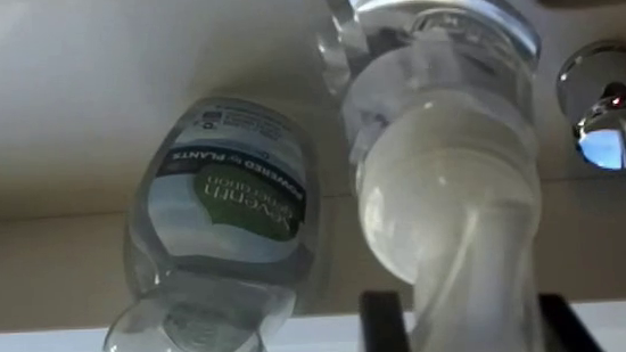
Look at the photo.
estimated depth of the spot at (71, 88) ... 455 millimeters
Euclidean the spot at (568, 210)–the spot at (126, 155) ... 244 millimeters
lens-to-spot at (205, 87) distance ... 448 millimeters
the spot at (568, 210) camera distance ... 440 millimeters
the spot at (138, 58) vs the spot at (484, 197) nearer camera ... the spot at (484, 197)
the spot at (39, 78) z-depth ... 453 millimeters
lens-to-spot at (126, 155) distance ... 475 millimeters
